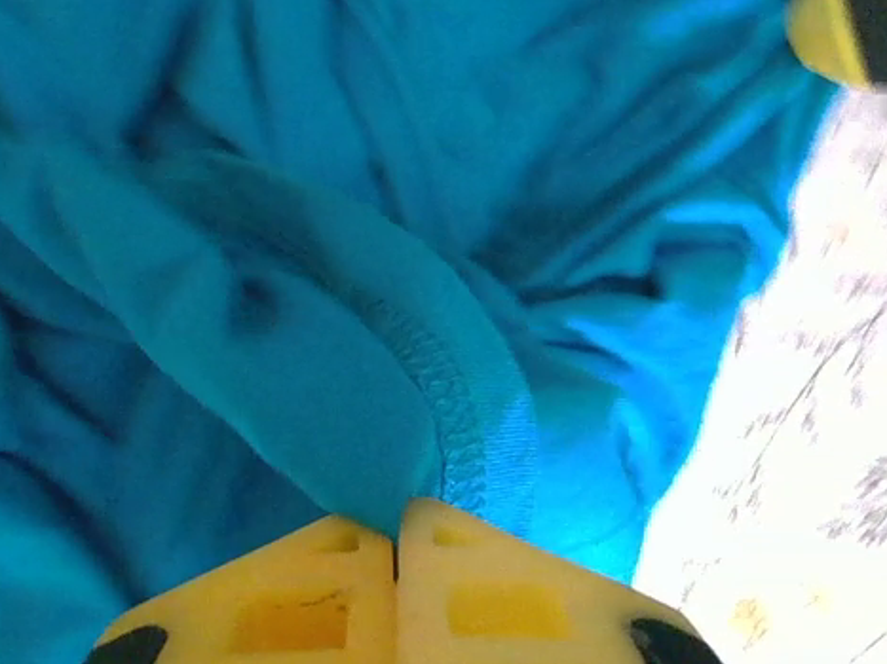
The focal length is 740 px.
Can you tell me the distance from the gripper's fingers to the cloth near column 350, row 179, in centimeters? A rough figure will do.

16 centimeters

